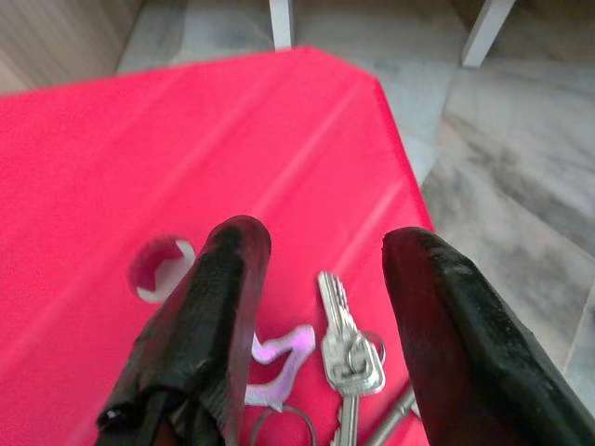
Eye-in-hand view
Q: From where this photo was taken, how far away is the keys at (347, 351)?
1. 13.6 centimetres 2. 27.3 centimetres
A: 1. 13.6 centimetres
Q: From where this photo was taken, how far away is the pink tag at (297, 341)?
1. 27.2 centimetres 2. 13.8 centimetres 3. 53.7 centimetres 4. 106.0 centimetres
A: 2. 13.8 centimetres
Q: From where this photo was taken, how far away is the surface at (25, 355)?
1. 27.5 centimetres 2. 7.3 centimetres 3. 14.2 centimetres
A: 3. 14.2 centimetres
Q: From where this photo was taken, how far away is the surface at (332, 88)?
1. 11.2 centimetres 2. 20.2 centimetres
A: 2. 20.2 centimetres
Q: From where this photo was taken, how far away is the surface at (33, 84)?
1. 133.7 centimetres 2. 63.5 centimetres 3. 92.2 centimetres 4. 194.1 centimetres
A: 2. 63.5 centimetres
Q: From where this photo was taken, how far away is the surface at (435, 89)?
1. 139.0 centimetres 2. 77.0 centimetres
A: 2. 77.0 centimetres
